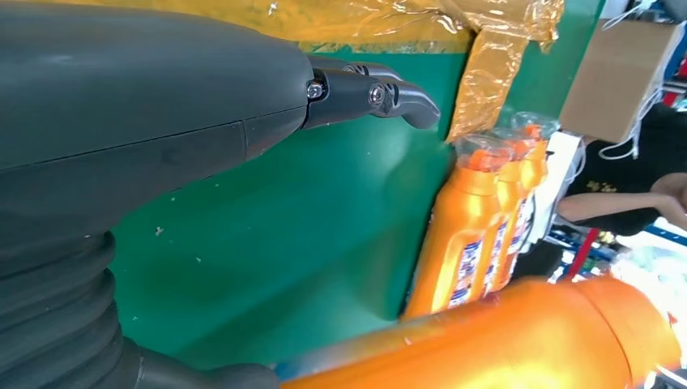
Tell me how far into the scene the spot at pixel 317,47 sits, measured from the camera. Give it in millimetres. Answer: 222mm
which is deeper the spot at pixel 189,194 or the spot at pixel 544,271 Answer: the spot at pixel 544,271
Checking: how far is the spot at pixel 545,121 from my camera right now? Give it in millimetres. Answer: 502mm
